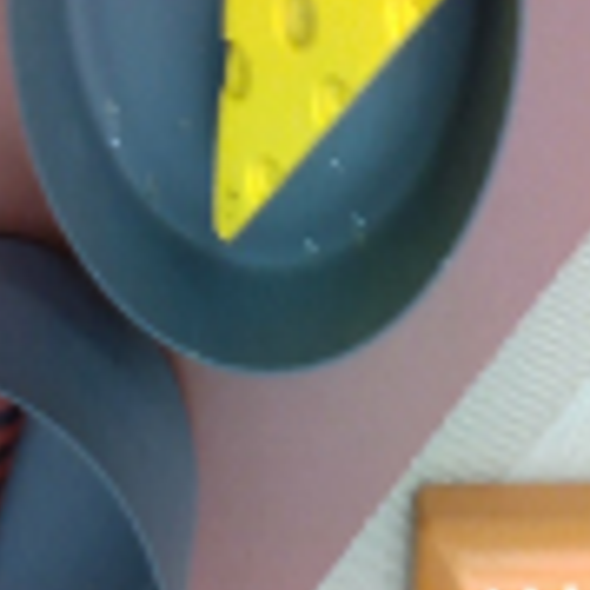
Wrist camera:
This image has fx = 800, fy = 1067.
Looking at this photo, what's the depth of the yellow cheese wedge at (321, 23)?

I'd say 7.7 inches.

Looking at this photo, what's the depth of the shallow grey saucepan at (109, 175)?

I'd say 8.8 inches.

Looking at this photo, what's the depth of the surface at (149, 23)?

I'd say 8.7 inches.

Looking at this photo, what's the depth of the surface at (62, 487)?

I'd say 10.4 inches.

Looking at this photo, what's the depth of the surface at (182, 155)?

I'd say 9.1 inches.

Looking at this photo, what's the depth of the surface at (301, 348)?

I'd say 8.3 inches.

